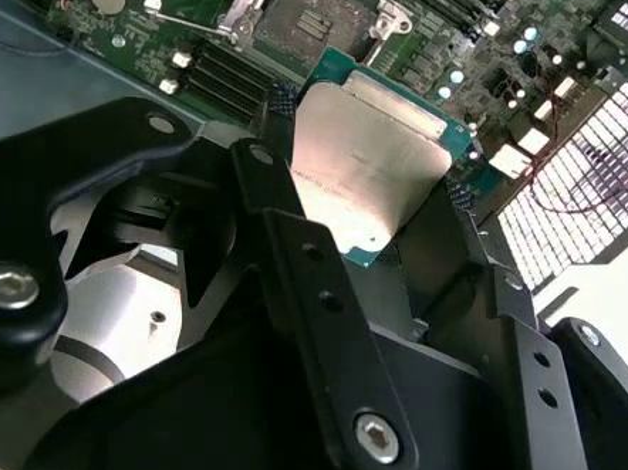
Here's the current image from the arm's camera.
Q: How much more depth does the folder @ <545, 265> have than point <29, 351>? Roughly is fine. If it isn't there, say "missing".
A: missing
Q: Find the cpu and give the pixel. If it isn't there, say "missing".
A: <363, 141>
